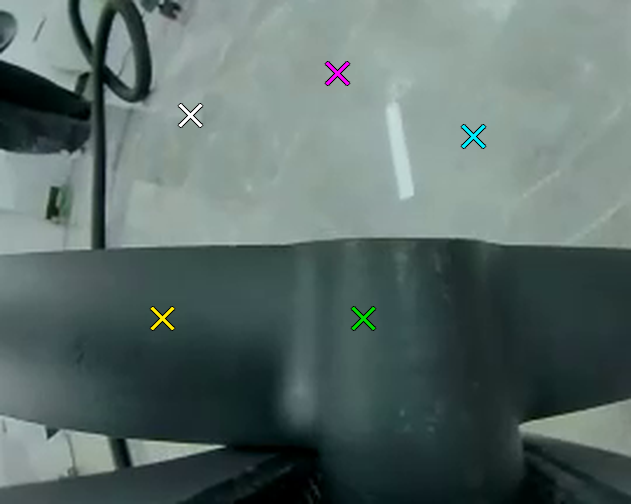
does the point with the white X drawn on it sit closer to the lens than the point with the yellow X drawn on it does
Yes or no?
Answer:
no
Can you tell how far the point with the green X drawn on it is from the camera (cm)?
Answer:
The range from the camera to the point with the green X drawn on it is 5.4 centimetres.
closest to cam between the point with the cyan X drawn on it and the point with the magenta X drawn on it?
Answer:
Looking at the point with the cyan X drawn on it and the point with the magenta X drawn on it, the camera sits closer to the point with the cyan X drawn on it.
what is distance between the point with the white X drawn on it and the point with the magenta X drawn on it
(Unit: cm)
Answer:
The direct distance between the point with the white X drawn on it and the point with the magenta X drawn on it works out to 33.5 centimetres.
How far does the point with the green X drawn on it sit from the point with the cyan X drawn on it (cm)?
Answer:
In the real scene, the point with the cyan X drawn on it and the point with the green X drawn on it are separated by 18.7 centimetres, point to point.
